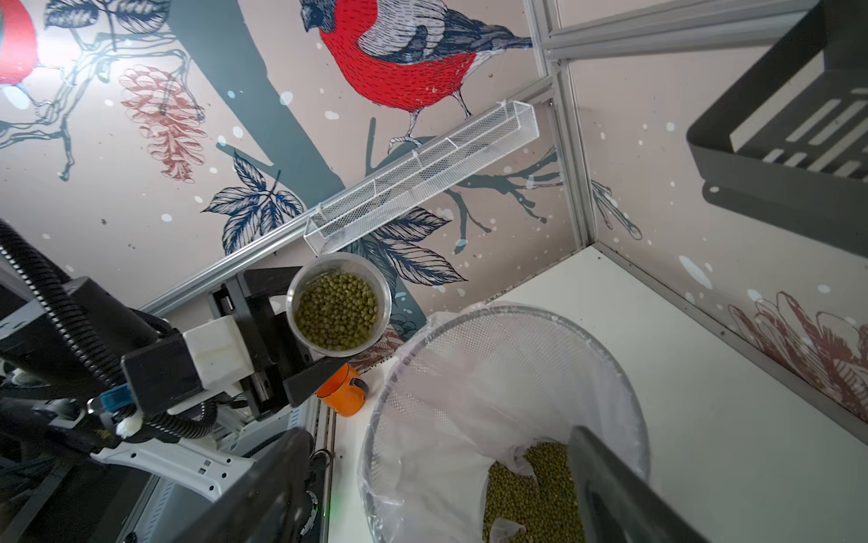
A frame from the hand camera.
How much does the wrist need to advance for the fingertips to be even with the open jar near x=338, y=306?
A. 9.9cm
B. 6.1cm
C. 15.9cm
A. 9.9cm
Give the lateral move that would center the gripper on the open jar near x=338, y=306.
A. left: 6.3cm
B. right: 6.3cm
A. left: 6.3cm
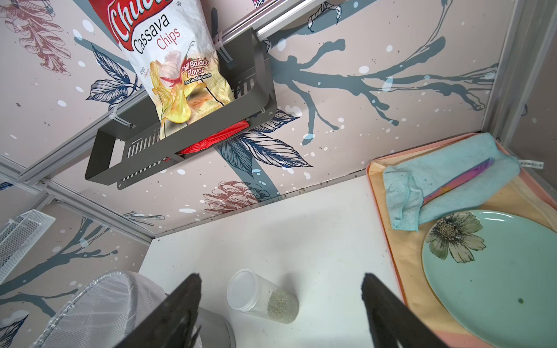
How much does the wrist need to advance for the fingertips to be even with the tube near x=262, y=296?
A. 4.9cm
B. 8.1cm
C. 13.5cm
C. 13.5cm
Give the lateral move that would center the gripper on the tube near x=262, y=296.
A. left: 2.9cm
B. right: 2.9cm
A. left: 2.9cm
